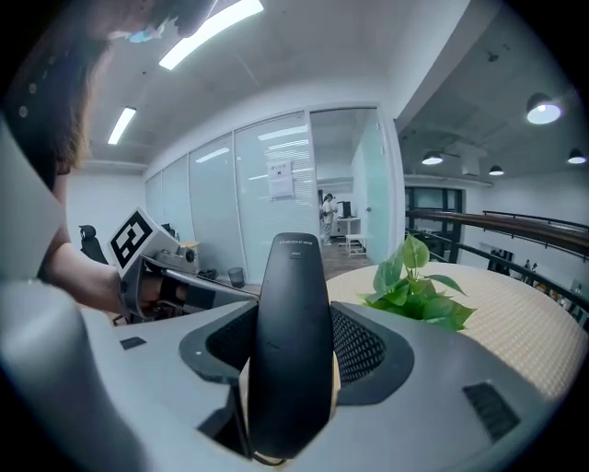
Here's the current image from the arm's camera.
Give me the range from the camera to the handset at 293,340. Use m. 0.071 metres
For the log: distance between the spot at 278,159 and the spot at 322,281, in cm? 184.8 centimetres
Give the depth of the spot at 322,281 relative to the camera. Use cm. 10.3 centimetres
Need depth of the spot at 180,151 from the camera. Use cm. 205.2 centimetres
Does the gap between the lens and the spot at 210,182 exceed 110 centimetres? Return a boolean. true
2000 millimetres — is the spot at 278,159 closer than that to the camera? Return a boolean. true
